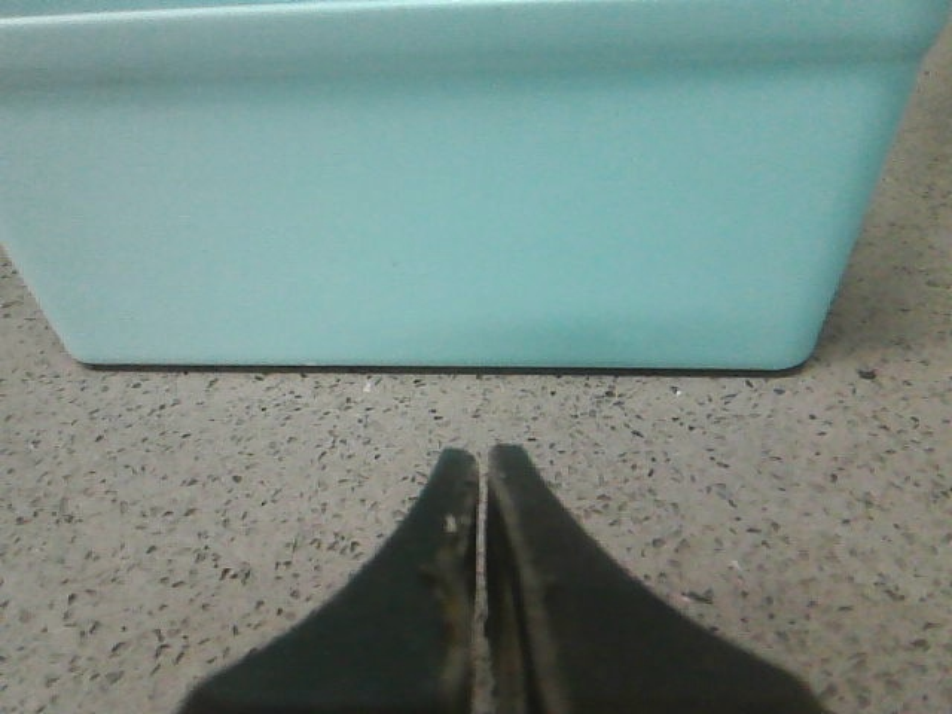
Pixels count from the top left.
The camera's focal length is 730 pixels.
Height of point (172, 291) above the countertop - 0.03 meters
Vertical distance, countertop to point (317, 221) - 0.06 meters
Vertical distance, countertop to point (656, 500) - 0.00 meters
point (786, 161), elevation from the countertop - 0.07 meters
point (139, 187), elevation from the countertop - 0.07 meters
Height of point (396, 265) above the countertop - 0.04 meters
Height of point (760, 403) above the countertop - 0.00 meters
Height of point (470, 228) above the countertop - 0.05 meters
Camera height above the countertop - 0.14 meters
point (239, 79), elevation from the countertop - 0.09 meters
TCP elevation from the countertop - 0.05 meters
